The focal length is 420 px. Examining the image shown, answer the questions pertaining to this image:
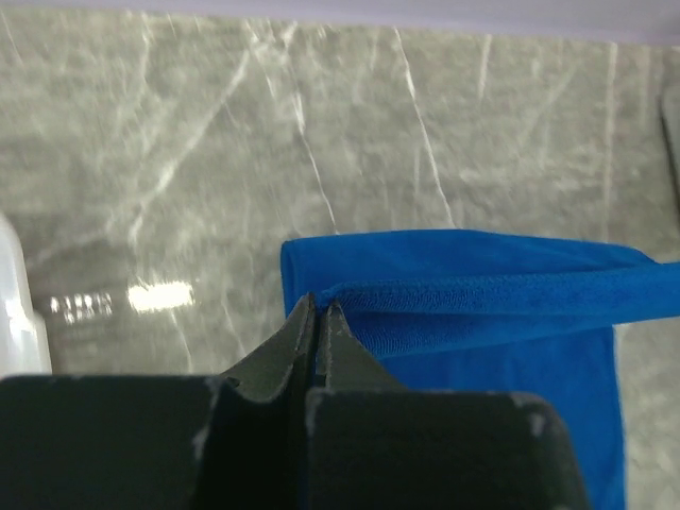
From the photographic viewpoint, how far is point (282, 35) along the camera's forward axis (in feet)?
1.03

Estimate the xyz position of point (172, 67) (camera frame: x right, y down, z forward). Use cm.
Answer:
(-11.6, -13.3, 28.9)

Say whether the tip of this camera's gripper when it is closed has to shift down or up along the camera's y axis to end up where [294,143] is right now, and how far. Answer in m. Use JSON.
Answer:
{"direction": "up", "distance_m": 0.102}

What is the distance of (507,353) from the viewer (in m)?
0.35

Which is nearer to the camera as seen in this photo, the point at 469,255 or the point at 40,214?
the point at 40,214

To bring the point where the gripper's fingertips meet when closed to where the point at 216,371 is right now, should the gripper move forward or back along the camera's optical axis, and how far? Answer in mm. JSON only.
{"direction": "forward", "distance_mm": 132}

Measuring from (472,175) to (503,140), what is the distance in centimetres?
4.8

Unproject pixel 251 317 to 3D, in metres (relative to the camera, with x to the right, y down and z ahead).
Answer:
(-0.061, 0.042, 0.291)

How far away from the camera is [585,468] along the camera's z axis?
0.35 m

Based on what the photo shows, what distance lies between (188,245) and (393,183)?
162 mm

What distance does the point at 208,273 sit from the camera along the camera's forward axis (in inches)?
11.24

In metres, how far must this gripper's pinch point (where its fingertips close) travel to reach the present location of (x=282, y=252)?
0.15

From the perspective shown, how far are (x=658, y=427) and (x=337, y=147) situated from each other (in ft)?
1.30

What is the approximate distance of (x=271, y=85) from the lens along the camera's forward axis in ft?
1.01

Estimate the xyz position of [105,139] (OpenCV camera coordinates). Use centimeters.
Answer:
(-15.4, -7.8, 27.3)

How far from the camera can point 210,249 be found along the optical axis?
28.7 cm

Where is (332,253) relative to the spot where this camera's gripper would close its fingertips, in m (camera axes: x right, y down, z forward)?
(0.001, -0.021, 0.143)

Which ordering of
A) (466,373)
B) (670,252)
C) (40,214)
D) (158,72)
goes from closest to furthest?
(40,214) → (158,72) → (466,373) → (670,252)

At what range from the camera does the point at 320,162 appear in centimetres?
31.5

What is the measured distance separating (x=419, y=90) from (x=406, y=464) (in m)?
0.35

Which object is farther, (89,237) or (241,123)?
(241,123)

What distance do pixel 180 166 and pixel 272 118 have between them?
0.08 meters

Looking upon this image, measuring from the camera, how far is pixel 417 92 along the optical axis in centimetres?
34.4

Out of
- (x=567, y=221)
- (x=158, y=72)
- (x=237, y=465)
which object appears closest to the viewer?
(x=237, y=465)

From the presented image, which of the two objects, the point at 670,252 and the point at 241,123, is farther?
the point at 670,252

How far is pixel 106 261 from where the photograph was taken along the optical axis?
26.8 centimetres

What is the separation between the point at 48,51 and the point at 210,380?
0.33 metres
